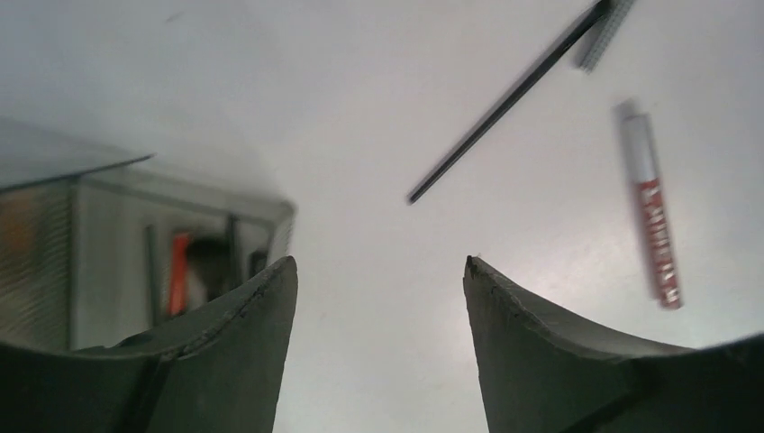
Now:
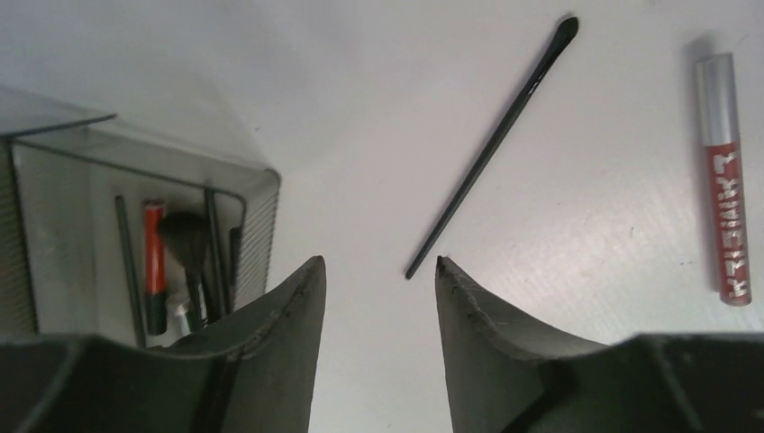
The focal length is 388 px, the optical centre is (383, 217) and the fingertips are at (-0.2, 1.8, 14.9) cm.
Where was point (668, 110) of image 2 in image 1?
[607, 155]
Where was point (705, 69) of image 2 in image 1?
[632, 126]
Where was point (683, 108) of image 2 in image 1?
[618, 153]
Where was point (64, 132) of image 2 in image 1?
[111, 171]
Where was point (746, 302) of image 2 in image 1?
[678, 306]
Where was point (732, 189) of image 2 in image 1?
[658, 215]
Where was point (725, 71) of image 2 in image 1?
[645, 127]
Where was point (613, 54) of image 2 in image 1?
[562, 110]
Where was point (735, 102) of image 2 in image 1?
[655, 149]
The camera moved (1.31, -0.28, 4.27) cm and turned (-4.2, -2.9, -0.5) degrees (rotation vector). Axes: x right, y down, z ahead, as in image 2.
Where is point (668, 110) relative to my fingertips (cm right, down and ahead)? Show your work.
Same point in image 1: (607, 155)
Lens distortion: small
Without the rotation = (607, 155) rotated by (4.2, 2.9, 0.5) degrees = (638, 125)
Parallax in x = 638 - 668 = -30 px
Pixels from centre = 638 - 383 = 255 px
Depth = (focal length * move right - pixels from centre * move ahead) / parallax = (388 * 1.31 - 255 * 4.27) / (-30) = (508.28 - 1088.85) / (-30) = -580.57 / (-30) = 19.4 cm
Right of the camera: about 14.4 cm
Down from the camera: about -5.4 cm
Offset = (right, down, depth) - fingertips = (14.4, -5.4, 19.4) - (-0.2, 1.8, 14.9) = (14.6, -7.2, 4.5) cm
Between the fingers? no
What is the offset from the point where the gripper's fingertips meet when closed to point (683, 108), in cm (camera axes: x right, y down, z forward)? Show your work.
Same point in image 1: (618, 153)
Lens distortion: small
Without the rotation = (618, 153) rotated by (4.2, 2.9, 0.5) degrees = (650, 123)
Parallax in x = 650 - 683 = -33 px
Pixels from centre = 650 - 383 = 267 px
Depth = (focal length * move right - pixels from centre * move ahead) / parallax = (388 * 1.31 - 267 * 4.27) / (-33) = (508.28 - 1140.09) / (-33) = -631.81 / (-33) = 19.1 cm
Right of the camera: about 14.9 cm
Down from the camera: about -5.5 cm
Offset = (right, down, depth) - fingertips = (14.9, -5.5, 19.1) - (-0.2, 1.8, 14.9) = (15.1, -7.3, 4.2) cm
Between the fingers? no
